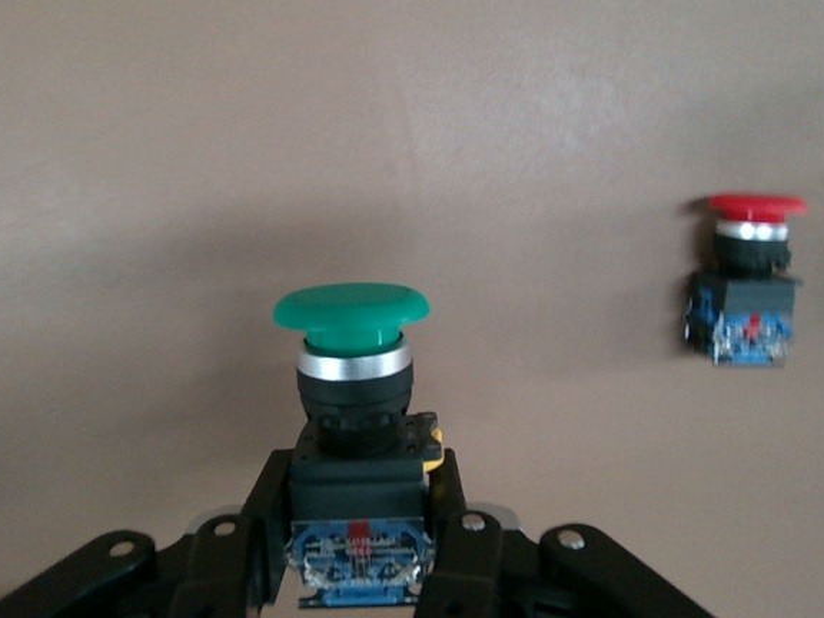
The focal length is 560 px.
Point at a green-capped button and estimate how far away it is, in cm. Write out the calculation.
Position in the image: (355, 318)
Opposite edges: (275, 320), (417, 320)
Apparent size = 417 - 275 = 142 px
Physical size: about 3.5 cm
Distance from the camera = focal length * physical size / apparent size = 560 * 3.5 / 142 = 13.8 cm
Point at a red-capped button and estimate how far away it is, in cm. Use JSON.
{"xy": [740, 206], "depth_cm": 24.4}
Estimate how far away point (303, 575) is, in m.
0.14
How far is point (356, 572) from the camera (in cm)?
13.6
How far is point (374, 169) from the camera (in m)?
0.26
